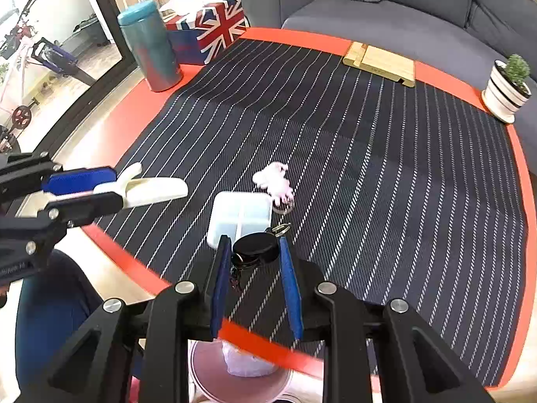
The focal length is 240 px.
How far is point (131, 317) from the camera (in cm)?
6.8
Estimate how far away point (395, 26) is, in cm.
50.9
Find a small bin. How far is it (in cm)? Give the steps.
Pixel: (239, 213)
Endpoints: (210, 220), (270, 222)
Apparent size = √((270 − 210)² + (222 − 220)²) = 60 px
Real size ≈ 5.6 cm
Depth = focal length × real size / apparent size = 240 × 5.6 / 60 = 22.4 cm
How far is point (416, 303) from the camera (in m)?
0.17
